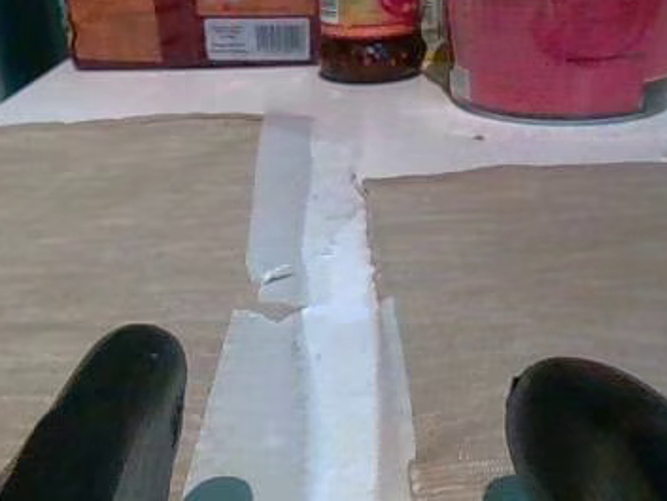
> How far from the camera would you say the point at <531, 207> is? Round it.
The point at <531, 207> appears at a camera distance of 26 cm.
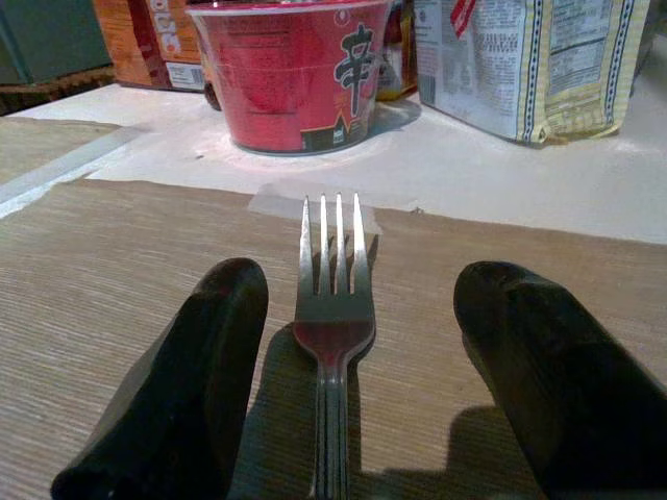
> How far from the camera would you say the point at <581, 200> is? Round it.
The point at <581, 200> appears at a camera distance of 20 cm.
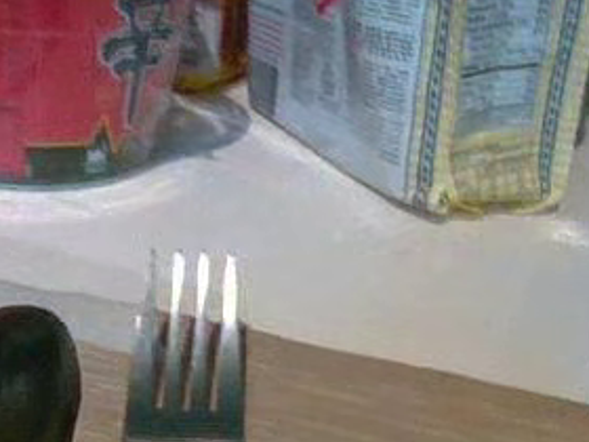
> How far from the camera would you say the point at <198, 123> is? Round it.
The point at <198, 123> appears at a camera distance of 37 cm.
